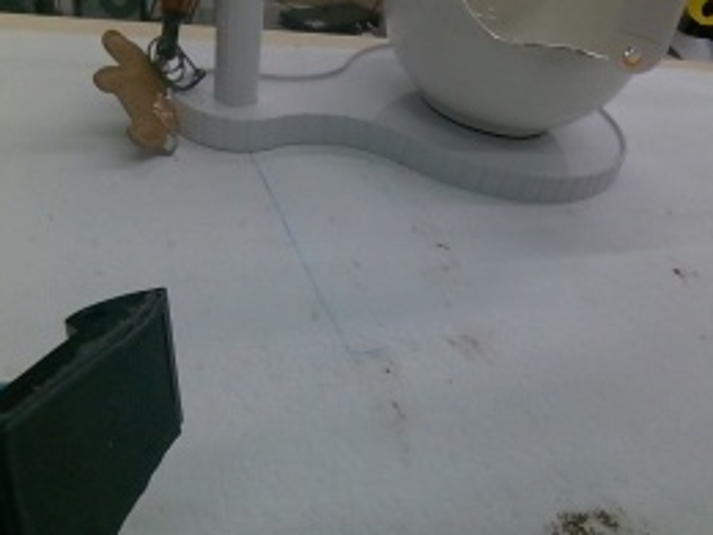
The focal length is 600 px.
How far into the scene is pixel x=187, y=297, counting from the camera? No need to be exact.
20 cm.
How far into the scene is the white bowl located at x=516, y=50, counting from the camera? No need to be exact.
26 cm.
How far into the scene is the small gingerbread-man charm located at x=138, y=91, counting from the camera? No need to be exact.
26 cm.
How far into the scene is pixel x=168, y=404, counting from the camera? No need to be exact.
9 cm.
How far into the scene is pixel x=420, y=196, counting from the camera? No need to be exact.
28 cm.
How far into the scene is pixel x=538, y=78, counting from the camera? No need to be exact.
26 cm.
